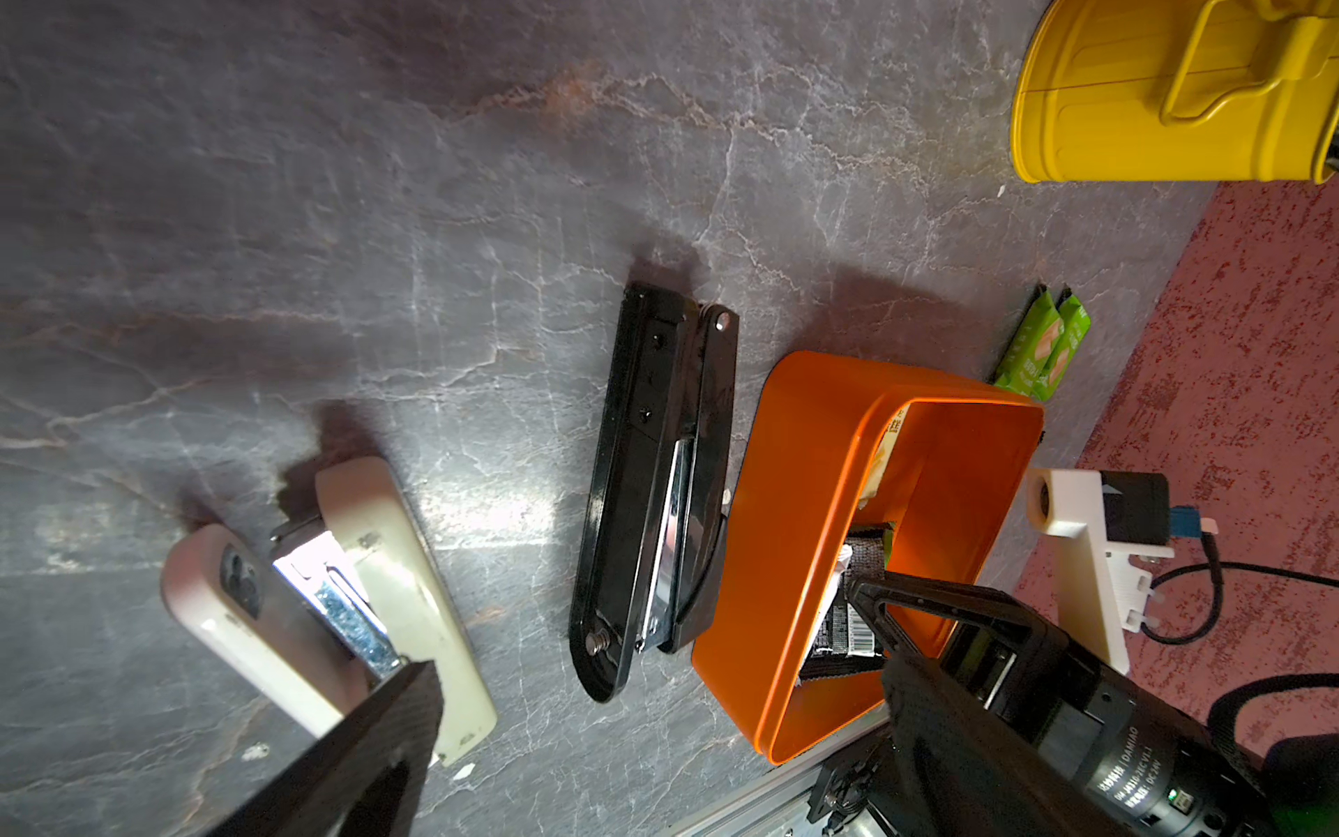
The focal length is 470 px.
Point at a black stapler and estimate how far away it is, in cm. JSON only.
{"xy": [660, 493], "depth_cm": 17.0}
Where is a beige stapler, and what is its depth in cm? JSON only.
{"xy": [362, 579], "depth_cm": 12.0}
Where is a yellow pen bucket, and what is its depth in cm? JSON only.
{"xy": [1159, 93], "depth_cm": 20.9}
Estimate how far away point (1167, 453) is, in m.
0.575
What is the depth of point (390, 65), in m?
0.112
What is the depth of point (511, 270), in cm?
14.3
